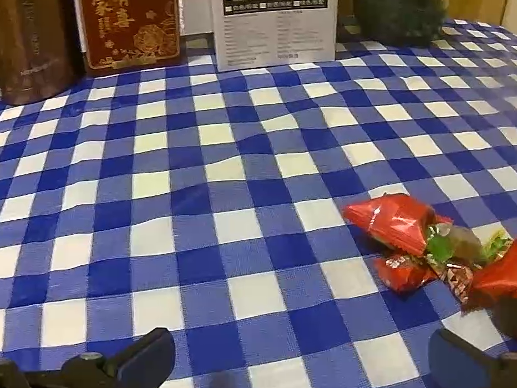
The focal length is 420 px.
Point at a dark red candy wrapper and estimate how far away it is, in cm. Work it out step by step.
Position in the image: (401, 272)
Edge pixels: (401, 253), (410, 291)
Size in pixels = √((410 − 401)² + (291 − 253)²) = 39 px
Actual size ≈ 2.1 cm
Depth = focal length × actual size ÷ size in pixels = 420 × 2.1 ÷ 39 = 22.6 cm
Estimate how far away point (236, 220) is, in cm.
26.5
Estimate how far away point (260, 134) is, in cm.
33.6
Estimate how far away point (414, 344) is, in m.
0.208
